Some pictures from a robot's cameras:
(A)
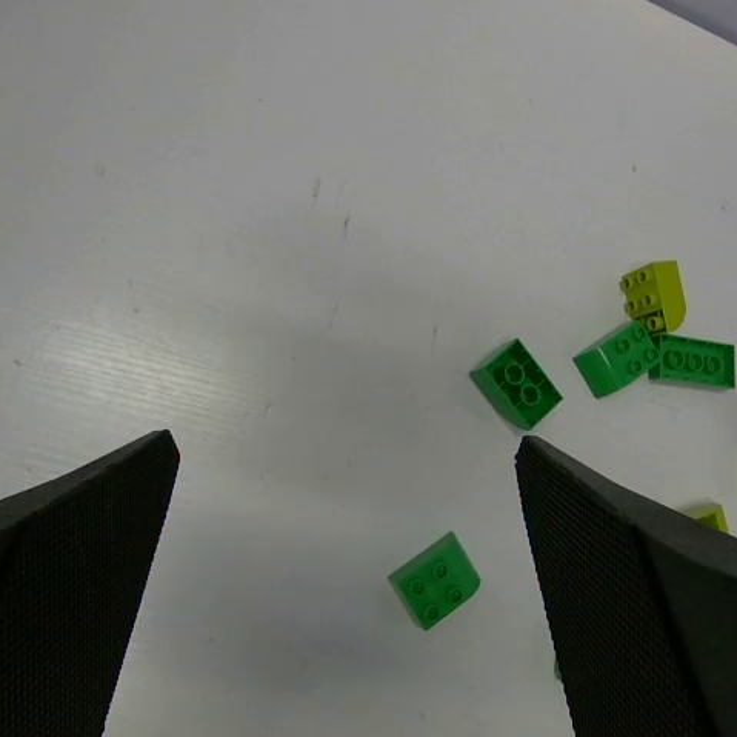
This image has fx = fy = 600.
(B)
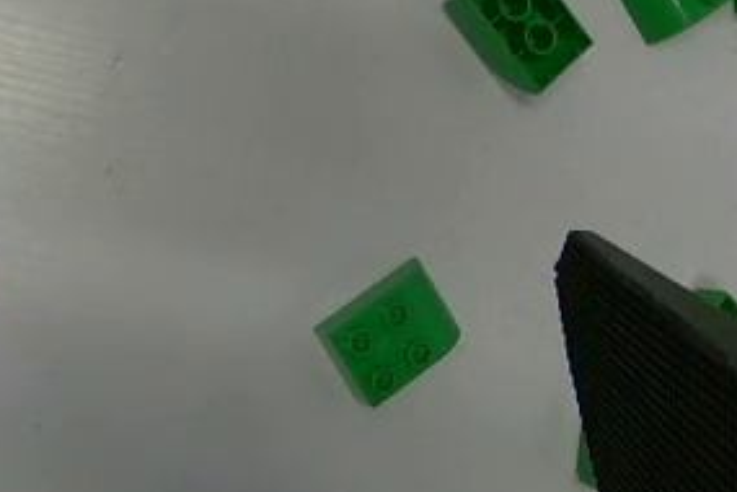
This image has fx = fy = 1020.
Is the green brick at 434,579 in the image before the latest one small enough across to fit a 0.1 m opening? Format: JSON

{"answer": true}

